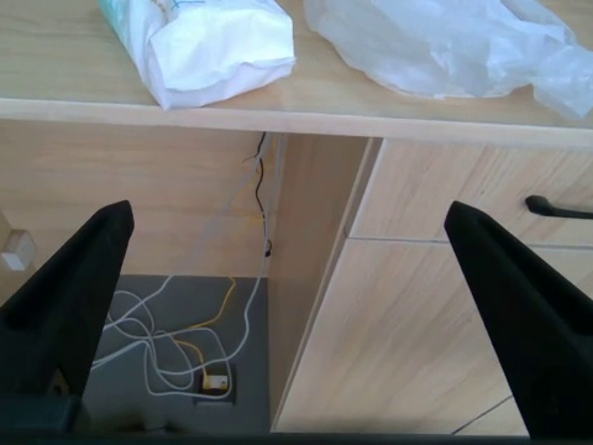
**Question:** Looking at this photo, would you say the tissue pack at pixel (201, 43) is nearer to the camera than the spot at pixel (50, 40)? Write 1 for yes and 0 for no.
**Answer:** 1

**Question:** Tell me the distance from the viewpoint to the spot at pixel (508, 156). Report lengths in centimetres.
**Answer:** 36.6 cm.

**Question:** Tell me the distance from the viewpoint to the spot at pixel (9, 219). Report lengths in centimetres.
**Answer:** 103.5 cm.

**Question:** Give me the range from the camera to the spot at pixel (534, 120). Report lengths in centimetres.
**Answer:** 34.1 cm.

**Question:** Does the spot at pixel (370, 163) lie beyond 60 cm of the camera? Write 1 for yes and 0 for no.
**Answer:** 0

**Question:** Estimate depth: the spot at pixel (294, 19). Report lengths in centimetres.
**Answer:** 43.1 cm.

